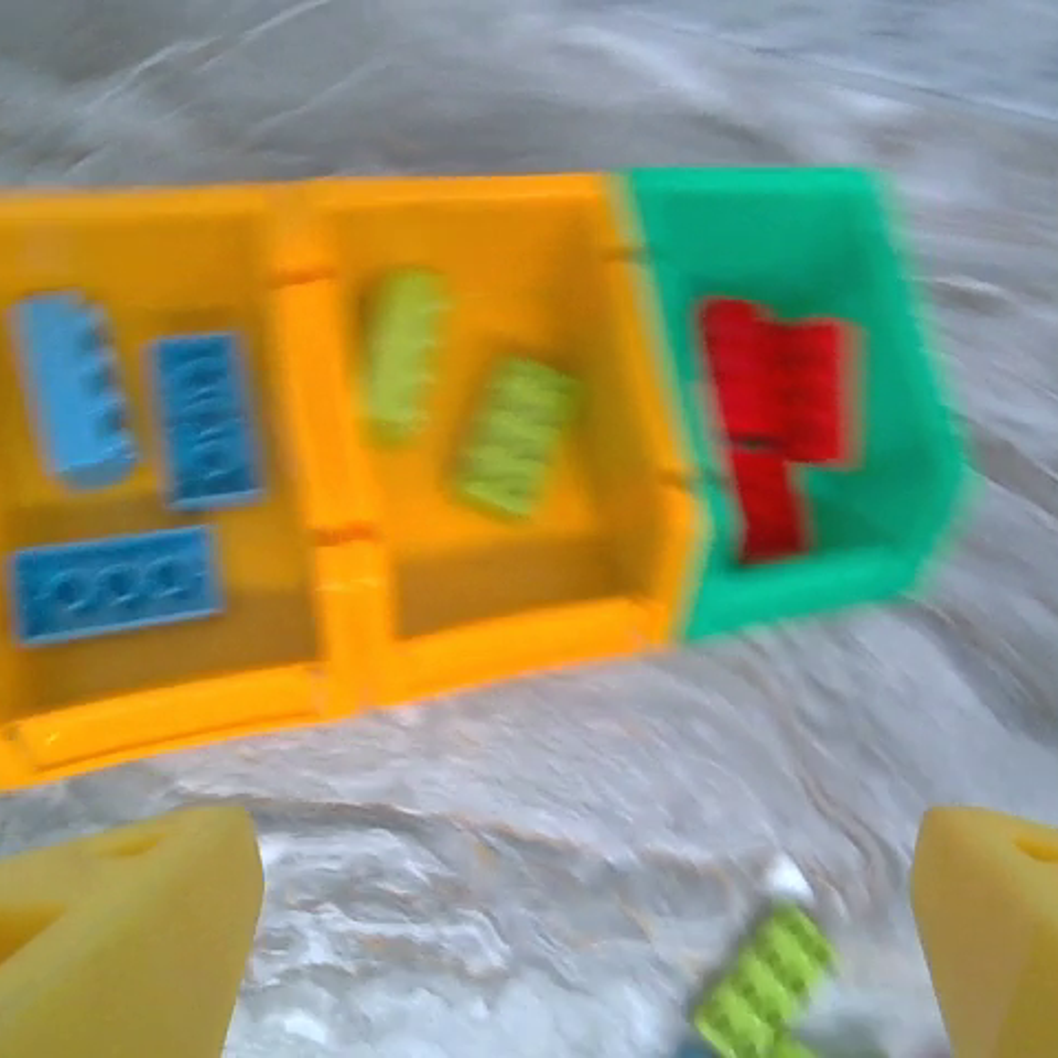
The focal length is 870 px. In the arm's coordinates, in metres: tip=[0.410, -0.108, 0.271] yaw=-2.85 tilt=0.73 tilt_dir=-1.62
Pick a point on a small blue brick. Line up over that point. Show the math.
Small blue brick: pixel (80, 589)
Spot straight below the gripper: (393, 771)
Gap right in the picture: about -0.113 m
Gap up in the picture: about 0.063 m
Picture right, in the arm's axes = (cos(yaw), sin(yaw)) = (cos(-2.85), sin(-2.85)) = (-0.958, -0.287)
Picture up, in the arm's axes = (-sin(yaw), cos(yaw)) = (0.287, -0.958)
Move = gap right * picture right + gap up * picture up = -0.113 * (-0.958, -0.287) + 0.063 * (0.287, -0.958) = (0.126, -0.028) m
New position = tip + move = (0.410, -0.108) + (0.126, -0.028) = (0.536, -0.136) m
Length of the move = sqrt(0.126^2 + (-0.028)^2) = 0.129 m
Lined up to begin with (within 0.02 m)? 0.129 >= 0.02, so no
